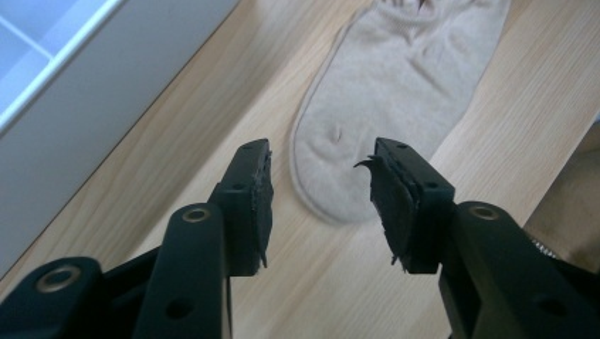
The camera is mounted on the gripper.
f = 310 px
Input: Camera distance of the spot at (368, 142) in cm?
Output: about 18.8 centimeters
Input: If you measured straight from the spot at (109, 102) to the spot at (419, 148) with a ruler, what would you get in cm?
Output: about 16.8 centimeters
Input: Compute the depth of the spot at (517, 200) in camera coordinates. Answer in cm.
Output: about 19.3 centimeters
